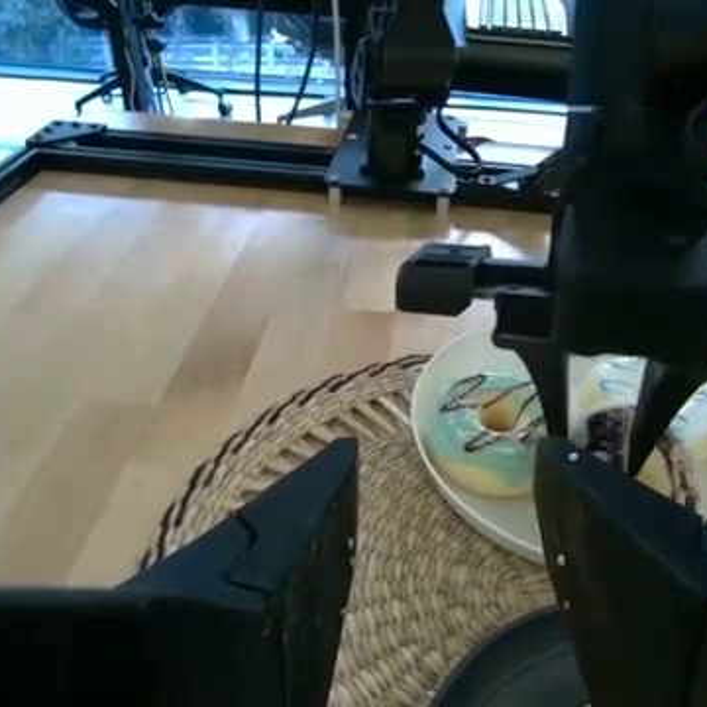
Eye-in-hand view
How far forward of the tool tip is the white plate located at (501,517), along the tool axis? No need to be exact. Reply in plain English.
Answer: Counting only the direction the gripper points, the white plate located at (501,517) is ahead of the jaw tips by 8 in.
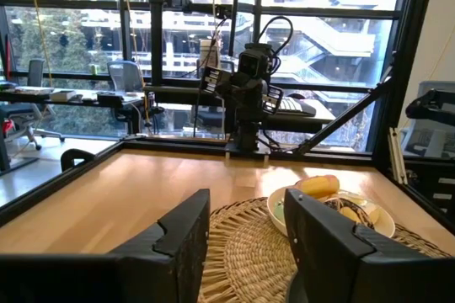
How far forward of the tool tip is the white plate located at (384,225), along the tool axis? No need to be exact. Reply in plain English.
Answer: Counting only the direction the gripper points, the white plate located at (384,225) is ahead of the jaw tips by 10 in.
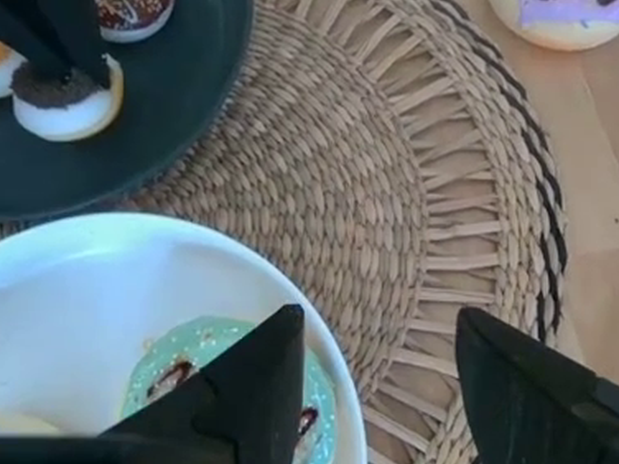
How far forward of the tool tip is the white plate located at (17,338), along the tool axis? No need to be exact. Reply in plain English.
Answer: Counting only the direction the gripper points, the white plate located at (17,338) is ahead of the jaw tips by 4 in.
